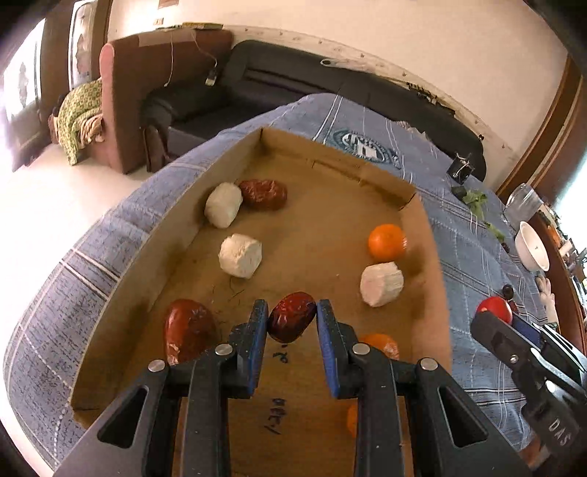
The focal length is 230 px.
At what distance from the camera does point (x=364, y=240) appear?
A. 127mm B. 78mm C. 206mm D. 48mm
C

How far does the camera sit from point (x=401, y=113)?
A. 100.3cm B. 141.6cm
A

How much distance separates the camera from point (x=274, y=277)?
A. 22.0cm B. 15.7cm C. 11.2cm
B

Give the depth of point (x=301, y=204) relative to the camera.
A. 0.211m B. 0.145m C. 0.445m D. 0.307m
A

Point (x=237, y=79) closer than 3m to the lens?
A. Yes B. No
A

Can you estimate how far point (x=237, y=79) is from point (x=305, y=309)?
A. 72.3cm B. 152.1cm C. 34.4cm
B

